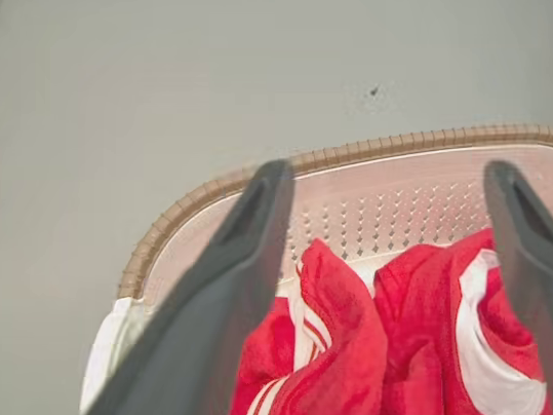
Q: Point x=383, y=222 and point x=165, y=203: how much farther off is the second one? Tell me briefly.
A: Around 4.4 inches deeper.
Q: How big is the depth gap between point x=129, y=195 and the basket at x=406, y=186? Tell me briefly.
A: Roughly 6.0 inches.
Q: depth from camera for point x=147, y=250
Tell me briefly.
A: About 10.6 inches.
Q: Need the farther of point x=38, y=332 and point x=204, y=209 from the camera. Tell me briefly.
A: Point x=38, y=332, by depth.
